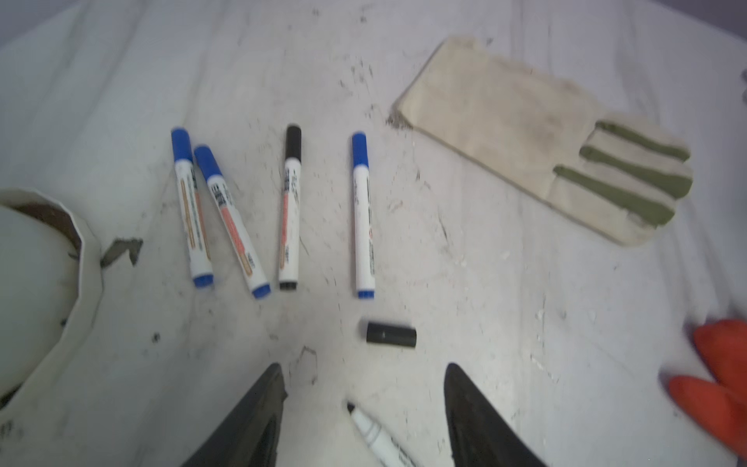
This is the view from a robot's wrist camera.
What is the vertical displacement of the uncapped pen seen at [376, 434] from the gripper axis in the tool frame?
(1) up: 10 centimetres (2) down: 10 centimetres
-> 2
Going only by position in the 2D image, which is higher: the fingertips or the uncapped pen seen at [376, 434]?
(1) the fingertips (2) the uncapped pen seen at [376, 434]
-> 1
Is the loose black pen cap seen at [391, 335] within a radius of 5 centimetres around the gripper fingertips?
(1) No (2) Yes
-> 1
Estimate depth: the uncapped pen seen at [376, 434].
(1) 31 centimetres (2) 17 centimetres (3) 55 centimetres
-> 2
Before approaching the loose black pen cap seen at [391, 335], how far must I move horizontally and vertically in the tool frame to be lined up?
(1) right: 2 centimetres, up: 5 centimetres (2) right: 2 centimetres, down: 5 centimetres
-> 2
